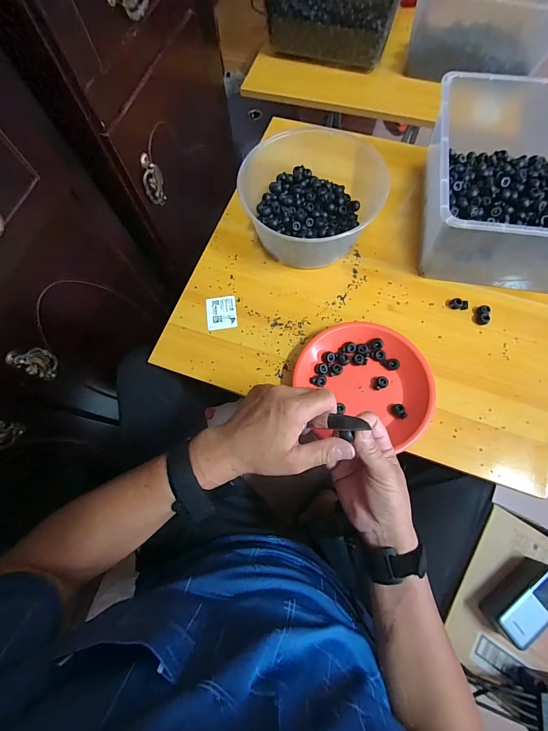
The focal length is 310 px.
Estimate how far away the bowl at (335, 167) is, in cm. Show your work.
Opposite edges: (237, 190), (389, 190)
Actual size ~ 26.4 cm
Size in the image = 389 - 237 = 152 px
Distance = focal length * actual size / size in the image = 310 * 26.4 / 152 = 53.8 cm
